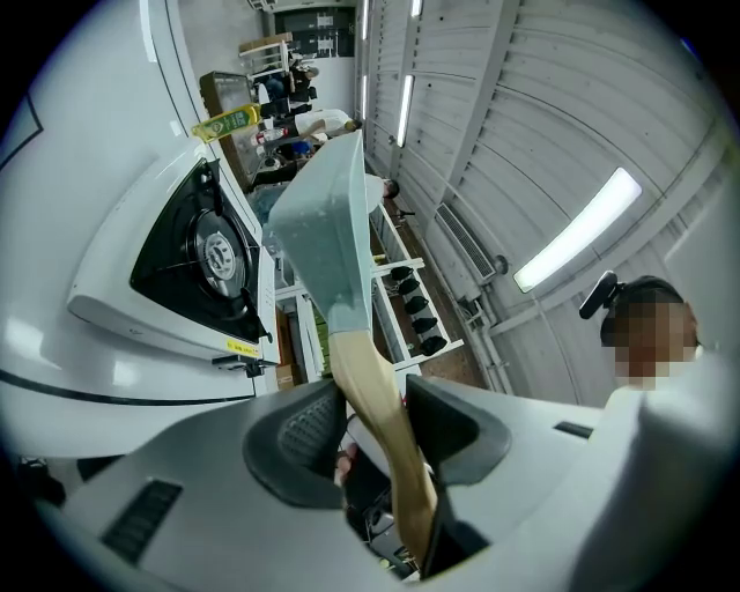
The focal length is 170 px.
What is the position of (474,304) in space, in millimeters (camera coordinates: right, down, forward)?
(1323, 146, 2080)

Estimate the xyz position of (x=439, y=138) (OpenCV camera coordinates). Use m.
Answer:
(1.030, -2.400, 2.052)

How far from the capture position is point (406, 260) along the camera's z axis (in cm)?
194.5

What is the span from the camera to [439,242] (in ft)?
8.070

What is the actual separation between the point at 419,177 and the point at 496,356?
10.839ft

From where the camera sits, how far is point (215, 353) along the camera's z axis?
0.576 feet

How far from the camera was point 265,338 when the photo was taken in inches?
11.40

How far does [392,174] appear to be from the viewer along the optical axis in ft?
12.172

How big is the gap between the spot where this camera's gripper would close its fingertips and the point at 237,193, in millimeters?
608

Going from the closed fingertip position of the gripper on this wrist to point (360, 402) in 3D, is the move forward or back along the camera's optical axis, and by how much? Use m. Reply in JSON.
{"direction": "back", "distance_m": 0.027}

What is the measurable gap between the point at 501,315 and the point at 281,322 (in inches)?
108.02

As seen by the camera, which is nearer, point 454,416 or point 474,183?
point 454,416

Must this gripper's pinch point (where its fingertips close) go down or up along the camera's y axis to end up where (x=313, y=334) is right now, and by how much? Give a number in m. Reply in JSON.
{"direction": "down", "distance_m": 0.364}

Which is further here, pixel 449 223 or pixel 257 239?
pixel 449 223

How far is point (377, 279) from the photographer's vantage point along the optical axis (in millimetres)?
1853

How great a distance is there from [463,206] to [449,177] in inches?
18.55

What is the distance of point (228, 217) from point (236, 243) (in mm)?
46

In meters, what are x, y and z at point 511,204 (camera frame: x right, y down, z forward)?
(1.491, -0.965, 1.458)

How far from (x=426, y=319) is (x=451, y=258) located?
1.156 meters

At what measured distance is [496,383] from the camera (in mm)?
1731

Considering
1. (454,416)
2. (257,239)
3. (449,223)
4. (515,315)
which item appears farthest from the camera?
(449,223)

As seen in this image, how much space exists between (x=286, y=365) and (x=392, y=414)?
1811 mm

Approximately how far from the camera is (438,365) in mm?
2098

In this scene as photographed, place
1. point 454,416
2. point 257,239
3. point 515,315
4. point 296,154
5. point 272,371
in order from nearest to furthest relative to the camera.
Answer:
point 454,416 < point 257,239 < point 272,371 < point 515,315 < point 296,154

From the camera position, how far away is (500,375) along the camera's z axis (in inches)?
66.67

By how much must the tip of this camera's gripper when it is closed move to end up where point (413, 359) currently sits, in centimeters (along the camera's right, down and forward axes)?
(34.8, 52.7, 135.4)

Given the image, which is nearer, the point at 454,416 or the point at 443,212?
the point at 454,416
